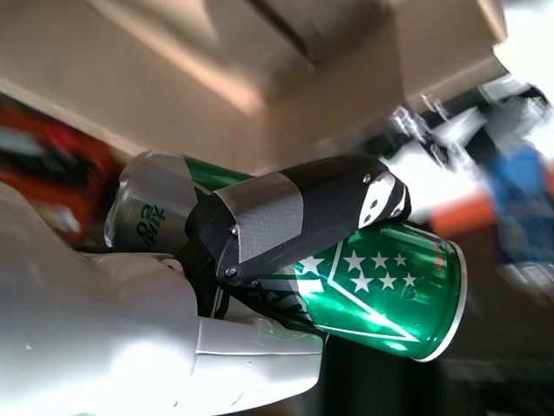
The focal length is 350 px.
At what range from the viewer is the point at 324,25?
244 mm

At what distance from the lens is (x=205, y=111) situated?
29.1 cm

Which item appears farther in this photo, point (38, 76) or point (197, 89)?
point (197, 89)

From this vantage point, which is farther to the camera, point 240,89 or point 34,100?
point 240,89

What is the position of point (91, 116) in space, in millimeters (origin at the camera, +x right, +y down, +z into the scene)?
(-122, -60, 228)

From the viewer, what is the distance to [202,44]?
26.7 centimetres

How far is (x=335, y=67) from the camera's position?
0.831ft

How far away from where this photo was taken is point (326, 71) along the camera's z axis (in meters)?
0.258

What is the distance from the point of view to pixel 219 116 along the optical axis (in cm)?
30.0

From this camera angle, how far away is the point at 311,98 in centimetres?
25.6

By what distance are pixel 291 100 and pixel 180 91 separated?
0.090 meters

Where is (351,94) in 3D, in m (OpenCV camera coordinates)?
(0.050, -0.076, 0.230)

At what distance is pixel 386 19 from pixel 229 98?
0.142m

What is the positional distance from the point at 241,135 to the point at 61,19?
0.148 meters

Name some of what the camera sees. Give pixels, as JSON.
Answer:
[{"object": "green can", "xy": [366, 281]}]

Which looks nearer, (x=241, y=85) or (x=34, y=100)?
(x=34, y=100)

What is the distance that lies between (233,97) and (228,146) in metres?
0.046

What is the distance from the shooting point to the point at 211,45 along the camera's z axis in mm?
267
